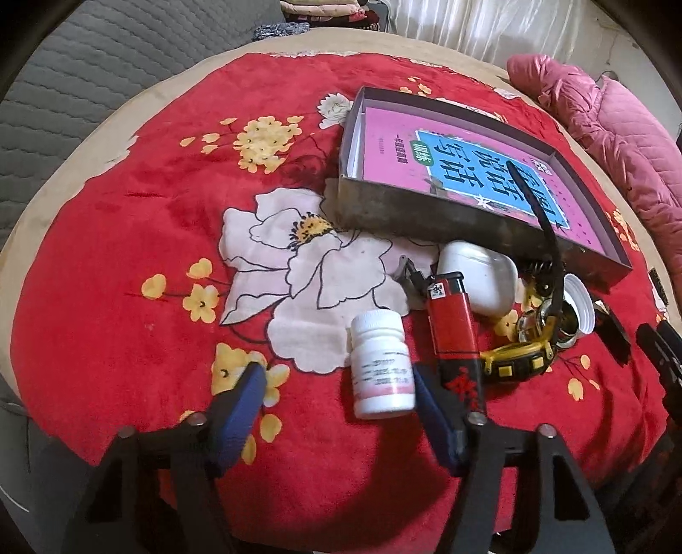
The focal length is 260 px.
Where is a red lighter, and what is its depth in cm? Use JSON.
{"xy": [454, 337], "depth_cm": 11.9}
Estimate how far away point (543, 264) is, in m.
0.149
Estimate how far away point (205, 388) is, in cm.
11.2
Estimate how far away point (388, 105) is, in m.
0.256
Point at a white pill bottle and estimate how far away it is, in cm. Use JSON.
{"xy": [382, 362], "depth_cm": 10.6}
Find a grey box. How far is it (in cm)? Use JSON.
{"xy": [426, 222], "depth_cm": 15.2}
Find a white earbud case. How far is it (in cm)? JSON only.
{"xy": [478, 281], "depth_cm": 14.4}
